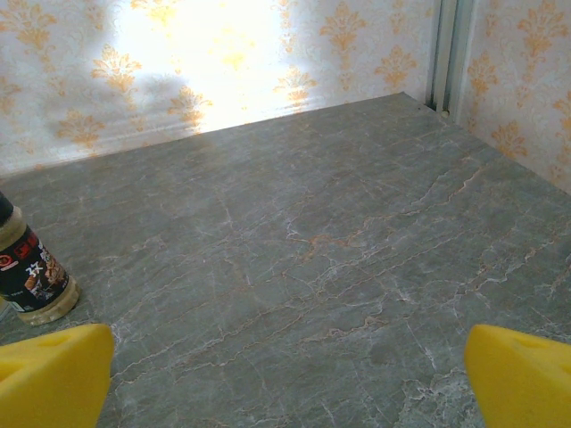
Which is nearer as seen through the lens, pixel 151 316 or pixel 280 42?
pixel 151 316

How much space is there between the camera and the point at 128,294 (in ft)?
0.82

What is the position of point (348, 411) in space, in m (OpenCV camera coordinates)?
(0.029, 0.098, 0.169)

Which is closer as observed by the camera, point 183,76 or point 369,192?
point 369,192

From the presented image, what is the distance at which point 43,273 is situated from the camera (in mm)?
228

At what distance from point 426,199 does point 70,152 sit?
443mm

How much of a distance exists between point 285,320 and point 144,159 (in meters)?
0.31

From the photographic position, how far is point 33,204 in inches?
14.82

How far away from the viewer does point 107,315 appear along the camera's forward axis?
0.24m

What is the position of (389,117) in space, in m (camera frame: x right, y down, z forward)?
(0.127, -0.118, 0.439)

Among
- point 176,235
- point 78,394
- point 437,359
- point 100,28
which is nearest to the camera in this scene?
point 78,394

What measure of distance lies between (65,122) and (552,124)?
55.9 centimetres

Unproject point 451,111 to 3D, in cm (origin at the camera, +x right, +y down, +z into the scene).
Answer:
(23.2, -14.3, 49.4)

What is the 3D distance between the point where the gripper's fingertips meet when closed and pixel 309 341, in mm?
117

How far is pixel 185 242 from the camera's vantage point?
0.951ft

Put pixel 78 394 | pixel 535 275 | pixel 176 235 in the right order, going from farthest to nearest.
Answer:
pixel 176 235
pixel 535 275
pixel 78 394

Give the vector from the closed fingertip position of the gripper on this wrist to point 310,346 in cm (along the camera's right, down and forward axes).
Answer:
(1.2, 4.3, 10.7)

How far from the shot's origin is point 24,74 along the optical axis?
15.87 inches

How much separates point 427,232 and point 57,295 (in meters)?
0.27

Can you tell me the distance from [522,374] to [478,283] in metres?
0.17

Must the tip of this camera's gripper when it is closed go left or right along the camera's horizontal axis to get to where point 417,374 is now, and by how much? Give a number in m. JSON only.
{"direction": "right", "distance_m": 0.066}

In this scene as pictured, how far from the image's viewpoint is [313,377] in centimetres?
18.5

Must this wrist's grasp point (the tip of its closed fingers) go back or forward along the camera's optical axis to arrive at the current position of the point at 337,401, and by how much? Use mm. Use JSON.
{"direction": "forward", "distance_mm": 80}

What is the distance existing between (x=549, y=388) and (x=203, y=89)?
45.7cm

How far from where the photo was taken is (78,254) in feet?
0.97

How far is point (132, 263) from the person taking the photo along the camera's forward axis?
0.28m
